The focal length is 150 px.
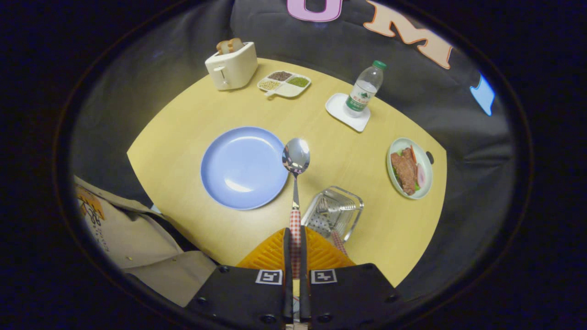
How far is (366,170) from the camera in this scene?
350 millimetres

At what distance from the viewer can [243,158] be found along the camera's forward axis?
1.094ft

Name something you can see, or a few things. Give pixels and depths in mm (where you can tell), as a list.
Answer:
- wire cutlery holder (334,211)
- empty blue plate (243,167): 328 mm
- spoon (296,158): 194 mm

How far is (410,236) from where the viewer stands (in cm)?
29.2

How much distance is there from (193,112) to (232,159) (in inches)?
11.49

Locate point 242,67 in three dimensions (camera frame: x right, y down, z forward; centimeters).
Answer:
(-16.9, -37.0, 33.6)

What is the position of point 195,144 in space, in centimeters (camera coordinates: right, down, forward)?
(-28.8, -8.8, 35.1)

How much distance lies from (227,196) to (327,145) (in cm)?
27.2

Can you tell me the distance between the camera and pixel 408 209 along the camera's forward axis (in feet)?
1.045

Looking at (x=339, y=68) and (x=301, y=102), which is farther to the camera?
(x=339, y=68)

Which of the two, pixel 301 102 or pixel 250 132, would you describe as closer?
pixel 250 132

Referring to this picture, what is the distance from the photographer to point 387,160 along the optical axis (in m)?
0.345

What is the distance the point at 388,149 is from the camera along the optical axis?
0.376 metres

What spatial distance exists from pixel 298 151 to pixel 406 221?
1.207ft

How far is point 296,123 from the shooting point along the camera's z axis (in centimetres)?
38.0

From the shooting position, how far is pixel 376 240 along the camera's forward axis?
0.292 m

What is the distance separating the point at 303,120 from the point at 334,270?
38.7cm

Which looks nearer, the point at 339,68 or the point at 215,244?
the point at 215,244
